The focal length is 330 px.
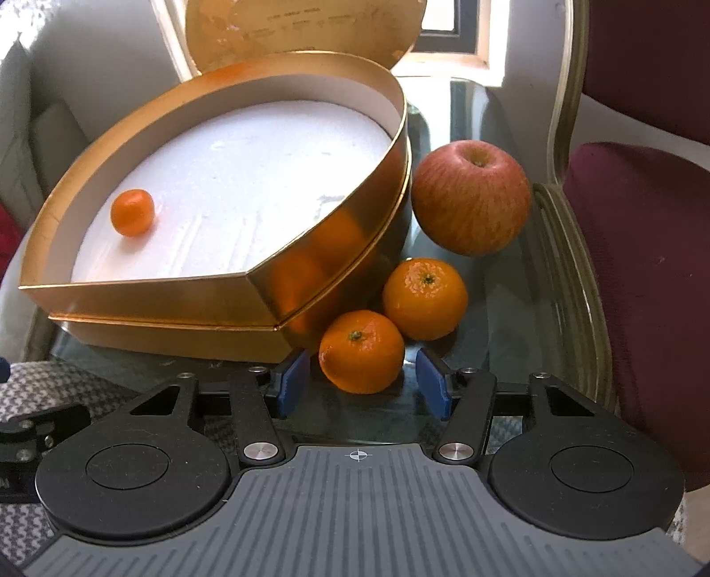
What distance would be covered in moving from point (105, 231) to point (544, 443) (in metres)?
0.399

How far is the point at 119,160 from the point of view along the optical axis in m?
0.305

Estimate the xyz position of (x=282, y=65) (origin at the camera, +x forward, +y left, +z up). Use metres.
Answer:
(0.313, 0.093, 0.261)

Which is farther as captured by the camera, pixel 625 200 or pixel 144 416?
pixel 625 200

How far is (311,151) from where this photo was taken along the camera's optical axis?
0.285 m

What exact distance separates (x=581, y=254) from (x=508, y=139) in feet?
0.605

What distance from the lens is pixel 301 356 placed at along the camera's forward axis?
11.9 centimetres

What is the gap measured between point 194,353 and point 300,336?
0.068 m

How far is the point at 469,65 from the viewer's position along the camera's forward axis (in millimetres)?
455

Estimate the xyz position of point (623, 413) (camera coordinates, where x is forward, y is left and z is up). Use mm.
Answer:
(181, -198, -93)

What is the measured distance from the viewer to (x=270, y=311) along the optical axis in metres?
0.141

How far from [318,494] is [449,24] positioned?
627 millimetres

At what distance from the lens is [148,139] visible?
1.066 ft

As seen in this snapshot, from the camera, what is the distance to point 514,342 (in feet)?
0.693

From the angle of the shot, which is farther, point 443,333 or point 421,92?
point 421,92

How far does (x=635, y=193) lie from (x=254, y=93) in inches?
17.83

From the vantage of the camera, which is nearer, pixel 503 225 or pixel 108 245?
pixel 503 225

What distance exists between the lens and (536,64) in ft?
1.140

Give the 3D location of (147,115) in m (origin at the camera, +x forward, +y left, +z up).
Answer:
(0.309, 0.270, 0.220)

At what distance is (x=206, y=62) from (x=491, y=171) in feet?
1.450

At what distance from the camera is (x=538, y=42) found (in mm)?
317

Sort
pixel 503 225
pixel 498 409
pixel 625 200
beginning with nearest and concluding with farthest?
pixel 498 409, pixel 503 225, pixel 625 200

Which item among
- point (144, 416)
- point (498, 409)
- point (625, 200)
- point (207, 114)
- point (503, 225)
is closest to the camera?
point (144, 416)
